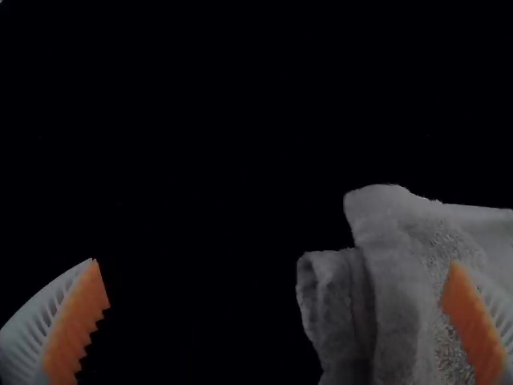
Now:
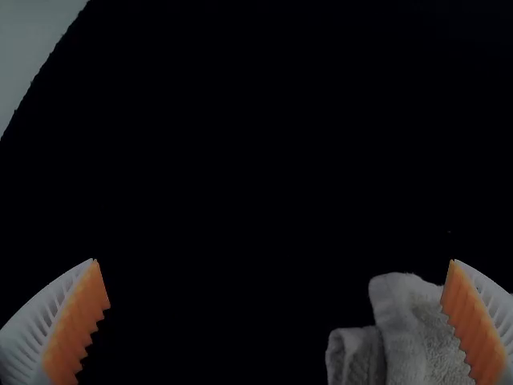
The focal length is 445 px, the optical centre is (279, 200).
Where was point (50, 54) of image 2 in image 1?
out of view
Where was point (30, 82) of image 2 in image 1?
out of view
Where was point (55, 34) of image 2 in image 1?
out of view
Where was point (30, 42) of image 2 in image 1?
out of view
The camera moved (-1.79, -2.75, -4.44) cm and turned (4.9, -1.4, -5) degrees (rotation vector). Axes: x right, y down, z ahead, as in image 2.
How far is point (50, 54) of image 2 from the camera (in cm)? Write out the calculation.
Match in image 1: out of view, so can't triangulate
Depth ≈ 34.6 cm
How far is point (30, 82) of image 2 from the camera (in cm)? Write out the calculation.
Match in image 1: out of view, so can't triangulate
Depth ≈ 31.9 cm
